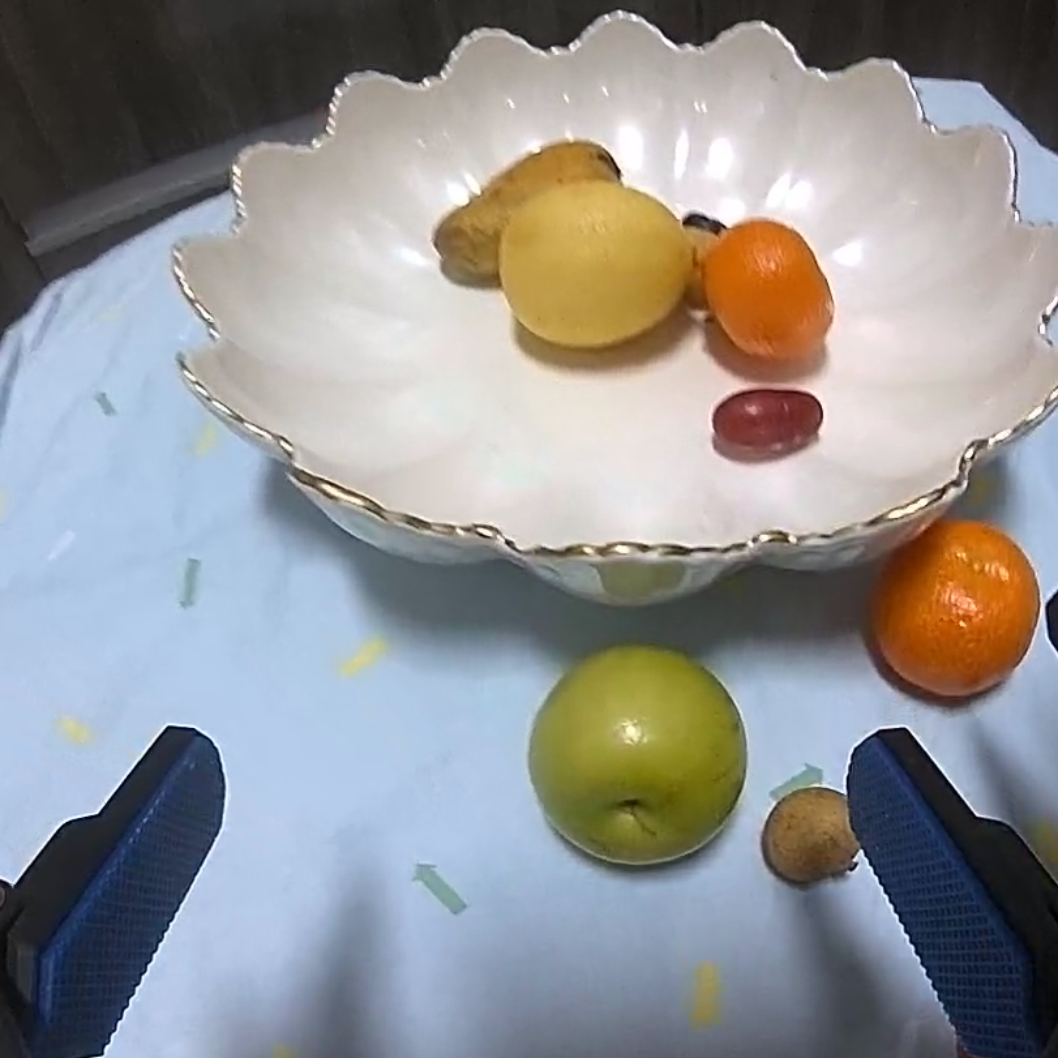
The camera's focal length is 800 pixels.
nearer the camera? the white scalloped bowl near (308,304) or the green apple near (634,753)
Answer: green apple
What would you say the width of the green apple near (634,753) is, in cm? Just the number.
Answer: 4.6
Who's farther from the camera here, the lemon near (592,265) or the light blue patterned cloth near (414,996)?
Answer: lemon
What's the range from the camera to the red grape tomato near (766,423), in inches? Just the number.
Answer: 8.8
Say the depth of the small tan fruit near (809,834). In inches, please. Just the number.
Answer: 6.2
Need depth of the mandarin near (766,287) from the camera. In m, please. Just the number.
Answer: 0.228
